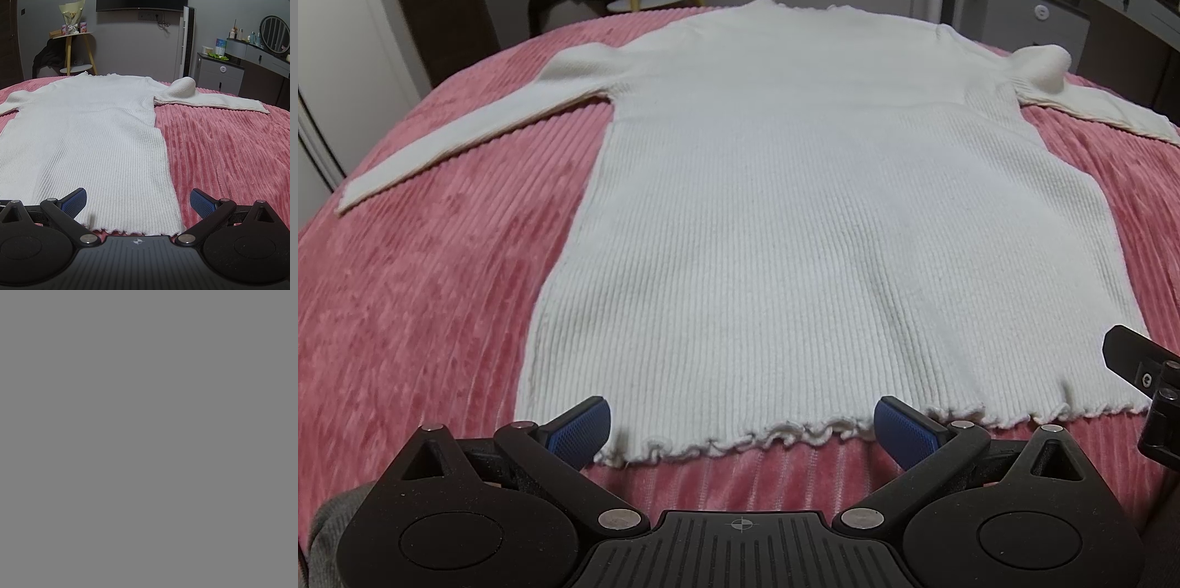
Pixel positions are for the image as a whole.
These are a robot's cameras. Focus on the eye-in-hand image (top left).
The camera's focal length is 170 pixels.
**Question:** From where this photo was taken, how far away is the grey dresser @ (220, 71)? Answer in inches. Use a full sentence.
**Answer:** Looking through the camera, the grey dresser @ (220, 71) is about 48.4 inches away.

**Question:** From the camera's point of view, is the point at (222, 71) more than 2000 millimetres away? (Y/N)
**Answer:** N

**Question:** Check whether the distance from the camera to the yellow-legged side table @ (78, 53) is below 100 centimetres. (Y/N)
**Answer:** N

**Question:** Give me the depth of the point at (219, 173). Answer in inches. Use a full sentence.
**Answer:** The point at (219, 173) appears at a camera distance of 9.5 inches.

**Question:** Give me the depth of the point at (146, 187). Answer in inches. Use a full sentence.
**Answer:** The point at (146, 187) lies at roughly 8.4 inches from the camera.

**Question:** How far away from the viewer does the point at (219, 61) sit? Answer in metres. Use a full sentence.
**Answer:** The point at (219, 61) is at a depth of 1.188 metres.

